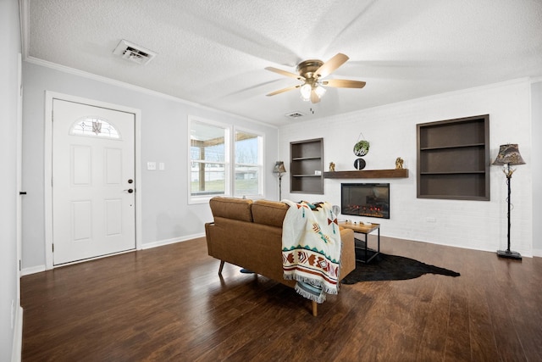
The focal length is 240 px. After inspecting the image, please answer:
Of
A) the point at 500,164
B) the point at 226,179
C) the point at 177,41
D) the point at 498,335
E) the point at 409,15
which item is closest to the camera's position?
the point at 498,335

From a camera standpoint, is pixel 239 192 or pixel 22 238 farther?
pixel 239 192

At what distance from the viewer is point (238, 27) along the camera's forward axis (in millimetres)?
2264

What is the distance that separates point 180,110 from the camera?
4289 millimetres

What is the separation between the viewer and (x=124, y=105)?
11.7 ft

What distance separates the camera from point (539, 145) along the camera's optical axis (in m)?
3.40

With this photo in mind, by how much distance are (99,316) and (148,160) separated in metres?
2.48

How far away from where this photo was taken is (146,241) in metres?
3.81

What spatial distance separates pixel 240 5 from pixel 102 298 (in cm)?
291

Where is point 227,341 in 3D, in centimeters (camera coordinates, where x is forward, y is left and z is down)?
(163, 30, 110)

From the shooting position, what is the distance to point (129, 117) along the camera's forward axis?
364 cm

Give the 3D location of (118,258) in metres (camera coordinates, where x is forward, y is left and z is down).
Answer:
(3.33, 2.16, 1.09)

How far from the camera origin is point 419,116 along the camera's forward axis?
4.30 m

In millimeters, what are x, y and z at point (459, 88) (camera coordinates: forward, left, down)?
(3818, -3043, -1491)

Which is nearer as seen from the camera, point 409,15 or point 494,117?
point 409,15

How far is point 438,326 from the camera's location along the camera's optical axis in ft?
5.81

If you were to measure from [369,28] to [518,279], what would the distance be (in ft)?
10.2

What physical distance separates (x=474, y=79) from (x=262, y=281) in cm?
412

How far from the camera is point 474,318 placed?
6.15 feet

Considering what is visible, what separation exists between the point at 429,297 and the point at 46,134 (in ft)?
15.2

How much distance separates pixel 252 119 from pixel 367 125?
258 cm

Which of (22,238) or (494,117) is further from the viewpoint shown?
(494,117)

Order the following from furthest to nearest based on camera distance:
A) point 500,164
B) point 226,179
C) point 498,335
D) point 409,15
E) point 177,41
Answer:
point 226,179 → point 500,164 → point 177,41 → point 409,15 → point 498,335
